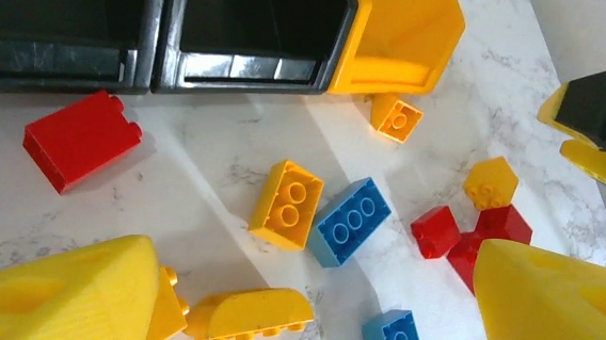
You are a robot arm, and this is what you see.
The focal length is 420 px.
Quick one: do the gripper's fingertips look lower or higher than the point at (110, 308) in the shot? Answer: higher
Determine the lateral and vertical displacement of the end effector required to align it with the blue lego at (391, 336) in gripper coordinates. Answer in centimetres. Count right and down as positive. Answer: [+4.9, +18.2]
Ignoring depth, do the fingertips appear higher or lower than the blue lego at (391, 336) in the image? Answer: higher
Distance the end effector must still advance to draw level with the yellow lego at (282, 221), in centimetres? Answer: 12.4
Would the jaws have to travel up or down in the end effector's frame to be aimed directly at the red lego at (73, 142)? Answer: down
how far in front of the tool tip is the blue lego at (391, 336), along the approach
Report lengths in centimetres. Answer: 10.4
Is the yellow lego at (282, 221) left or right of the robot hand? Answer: left
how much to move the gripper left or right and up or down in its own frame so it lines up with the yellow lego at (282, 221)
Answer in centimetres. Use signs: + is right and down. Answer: [-2.1, +10.0]
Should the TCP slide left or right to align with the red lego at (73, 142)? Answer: left
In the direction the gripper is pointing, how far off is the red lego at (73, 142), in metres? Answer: 0.092
